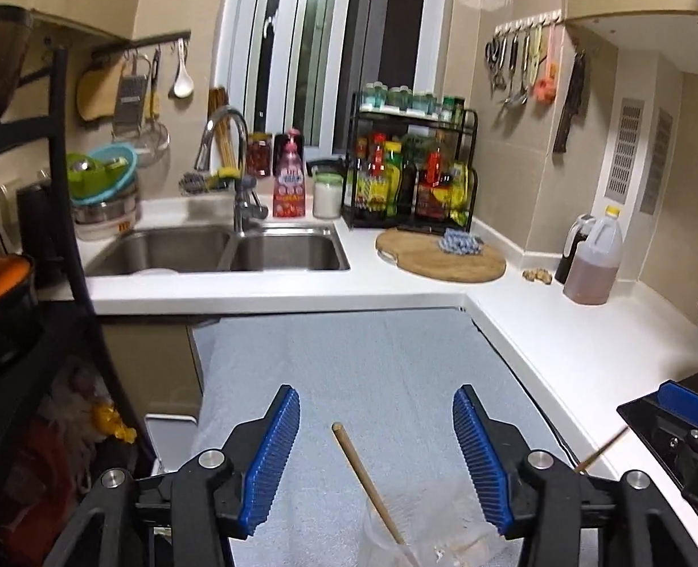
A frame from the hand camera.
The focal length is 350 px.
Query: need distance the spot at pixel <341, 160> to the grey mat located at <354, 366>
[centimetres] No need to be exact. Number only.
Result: 82
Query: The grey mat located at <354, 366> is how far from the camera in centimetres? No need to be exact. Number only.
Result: 56
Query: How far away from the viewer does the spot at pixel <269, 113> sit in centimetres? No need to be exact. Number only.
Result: 111
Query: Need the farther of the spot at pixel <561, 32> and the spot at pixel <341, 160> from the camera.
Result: spot at pixel <341, 160>
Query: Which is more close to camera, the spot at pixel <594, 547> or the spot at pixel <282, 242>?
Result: spot at pixel <594, 547>
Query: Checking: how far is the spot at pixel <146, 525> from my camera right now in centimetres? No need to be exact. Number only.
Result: 6
